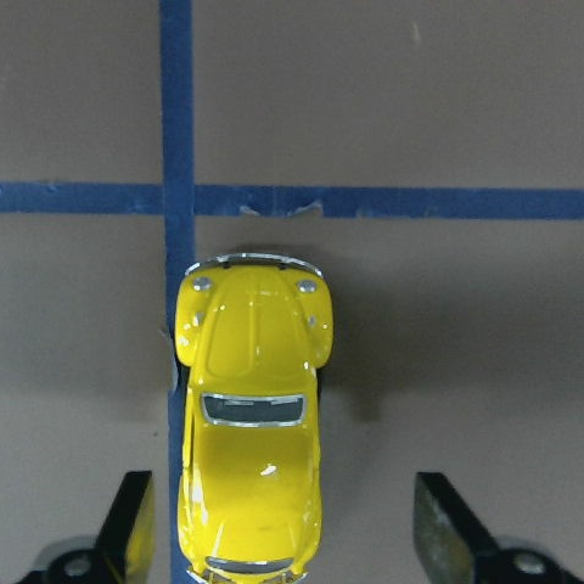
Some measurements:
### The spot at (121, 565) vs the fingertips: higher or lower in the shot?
lower

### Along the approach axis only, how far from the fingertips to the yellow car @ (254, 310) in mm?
10

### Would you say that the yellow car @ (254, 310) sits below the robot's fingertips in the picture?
no

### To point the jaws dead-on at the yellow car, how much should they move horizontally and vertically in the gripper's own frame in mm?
8 left / 52 up

